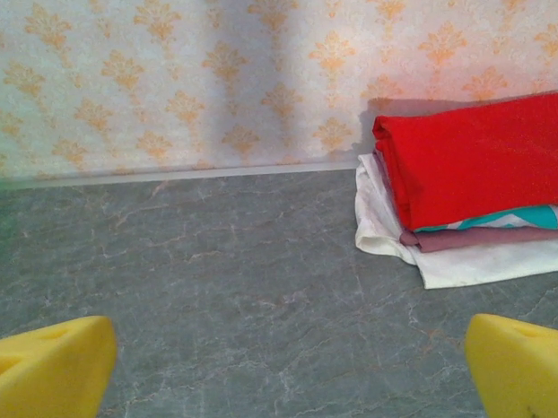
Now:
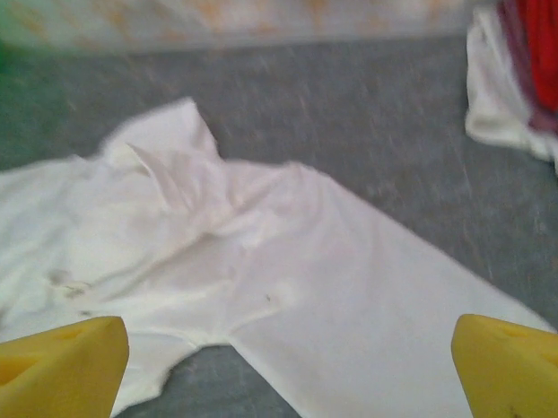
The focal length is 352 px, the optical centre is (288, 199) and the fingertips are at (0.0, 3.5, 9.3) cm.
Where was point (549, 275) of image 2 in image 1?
[421, 359]
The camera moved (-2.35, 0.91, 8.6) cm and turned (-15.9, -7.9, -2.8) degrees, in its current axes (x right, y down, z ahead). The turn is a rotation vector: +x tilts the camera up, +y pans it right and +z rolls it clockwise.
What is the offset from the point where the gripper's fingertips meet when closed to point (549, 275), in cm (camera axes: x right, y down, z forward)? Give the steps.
Match in image 1: (421, 359)
Lens distortion: small
Corrected for the turn = (421, 359) rotated by (15.9, 7.9, 2.8) degrees = (460, 265)
Parallax in x = 460 − 549 = -89 px
Pixels from centre = 460 − 288 = 172 px
Depth = (focal length × move right − pixels from centre × move ahead) ÷ parallax = (352 × (-2.35) − 172 × 8.6) ÷ (-89) = (-827.2 − 1479.2) ÷ (-89) = -2306.4 ÷ (-89) = 25.9 cm
Right of the camera ≈ 19.5 cm
Down from the camera ≈ 5.7 cm
From the fingertips = (right, down, depth) − fingertips = (19.5, 5.7, 25.9) − (0.0, 3.5, 9.3) = (19.5, 2.2, 16.6) cm
Would the fingertips close on that exact spot? no
